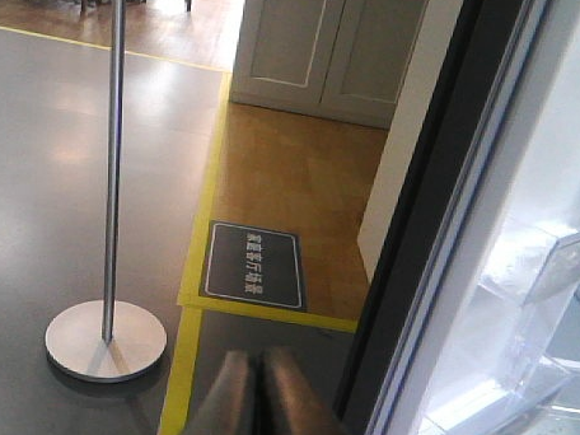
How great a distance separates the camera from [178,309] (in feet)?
5.976

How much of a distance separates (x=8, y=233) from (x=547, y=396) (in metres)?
1.641

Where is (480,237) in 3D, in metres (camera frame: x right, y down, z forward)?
(0.192, 0.020, 0.651)

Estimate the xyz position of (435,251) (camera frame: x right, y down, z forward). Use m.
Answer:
(0.146, 0.034, 0.645)

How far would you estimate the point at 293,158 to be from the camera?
312.8 centimetres

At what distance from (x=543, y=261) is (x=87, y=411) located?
1097mm

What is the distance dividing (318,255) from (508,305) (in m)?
1.433

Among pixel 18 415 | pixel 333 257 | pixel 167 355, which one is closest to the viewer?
pixel 18 415

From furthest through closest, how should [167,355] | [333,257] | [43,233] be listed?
[333,257], [43,233], [167,355]

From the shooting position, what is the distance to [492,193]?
2.065 feet

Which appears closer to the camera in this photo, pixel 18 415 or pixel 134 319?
pixel 18 415

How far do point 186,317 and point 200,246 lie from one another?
43.1 cm

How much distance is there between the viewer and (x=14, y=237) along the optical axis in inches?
77.45

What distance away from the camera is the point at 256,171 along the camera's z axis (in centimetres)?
290.3

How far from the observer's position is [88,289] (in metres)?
1.803

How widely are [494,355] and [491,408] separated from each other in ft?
0.292

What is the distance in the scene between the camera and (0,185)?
2266 mm

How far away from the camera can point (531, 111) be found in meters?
0.589

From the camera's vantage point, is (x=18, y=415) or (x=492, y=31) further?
(x=18, y=415)

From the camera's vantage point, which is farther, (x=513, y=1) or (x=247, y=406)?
(x=513, y=1)

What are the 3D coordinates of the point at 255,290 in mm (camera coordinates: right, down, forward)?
(-111, 231, 1976)

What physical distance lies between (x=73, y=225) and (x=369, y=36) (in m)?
2.008

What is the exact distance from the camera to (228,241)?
2.253 metres
